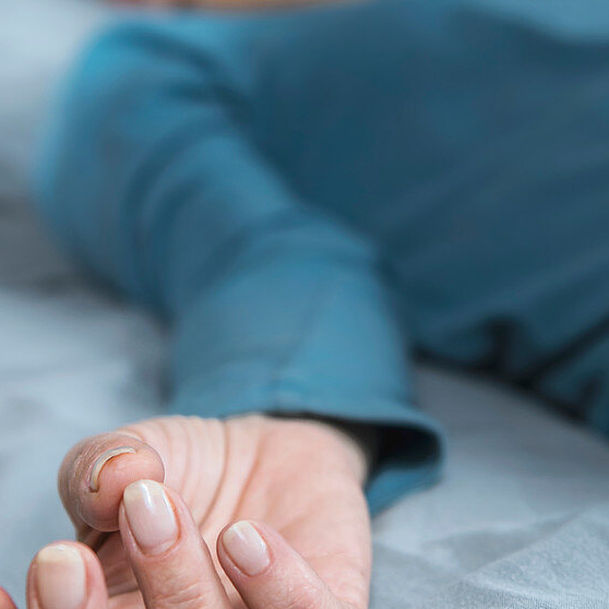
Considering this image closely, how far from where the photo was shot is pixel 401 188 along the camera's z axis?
2.57 feet

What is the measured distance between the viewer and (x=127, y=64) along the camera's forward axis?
0.85 meters

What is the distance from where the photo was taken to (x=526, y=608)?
35cm

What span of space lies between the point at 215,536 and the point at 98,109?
19.8 inches

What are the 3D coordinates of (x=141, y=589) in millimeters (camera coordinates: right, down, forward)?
(-55, 97, 342)

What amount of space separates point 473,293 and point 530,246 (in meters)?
0.05

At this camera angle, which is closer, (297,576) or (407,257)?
(297,576)

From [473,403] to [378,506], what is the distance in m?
0.19

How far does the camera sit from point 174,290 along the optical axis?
725 mm

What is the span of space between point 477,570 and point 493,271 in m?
0.33

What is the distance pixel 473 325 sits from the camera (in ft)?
2.27

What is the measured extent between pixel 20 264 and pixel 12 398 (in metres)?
0.37

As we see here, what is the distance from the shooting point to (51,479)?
510 mm

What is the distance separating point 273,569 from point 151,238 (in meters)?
0.46

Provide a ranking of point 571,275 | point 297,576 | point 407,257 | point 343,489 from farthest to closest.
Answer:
1. point 407,257
2. point 571,275
3. point 343,489
4. point 297,576

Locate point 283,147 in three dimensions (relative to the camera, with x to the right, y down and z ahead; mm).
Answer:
(-18, -132, 854)

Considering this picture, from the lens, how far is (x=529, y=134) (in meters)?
0.74

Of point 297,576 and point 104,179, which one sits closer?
point 297,576

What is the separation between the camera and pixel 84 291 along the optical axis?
0.90 m

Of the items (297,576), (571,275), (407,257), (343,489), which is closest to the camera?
(297,576)

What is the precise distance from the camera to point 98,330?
0.78 meters

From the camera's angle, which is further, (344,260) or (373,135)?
(373,135)

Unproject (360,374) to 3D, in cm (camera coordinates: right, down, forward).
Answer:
(3, 4, 54)
